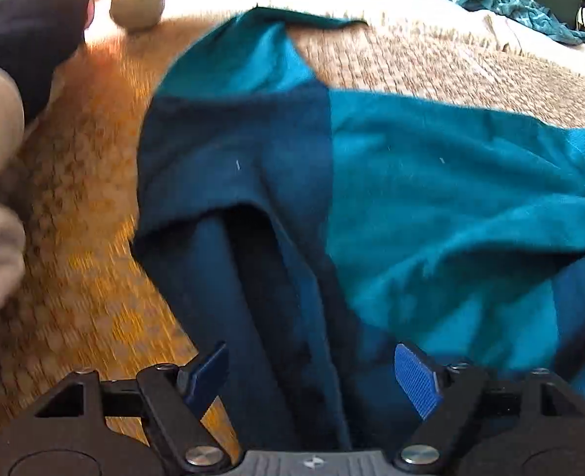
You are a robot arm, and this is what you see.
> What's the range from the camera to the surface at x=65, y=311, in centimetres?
19.7 cm
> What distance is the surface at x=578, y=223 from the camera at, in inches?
8.6 in
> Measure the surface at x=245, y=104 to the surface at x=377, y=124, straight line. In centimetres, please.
11.2 cm
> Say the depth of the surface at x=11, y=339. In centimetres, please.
18.2 cm
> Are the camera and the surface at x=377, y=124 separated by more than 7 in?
Yes
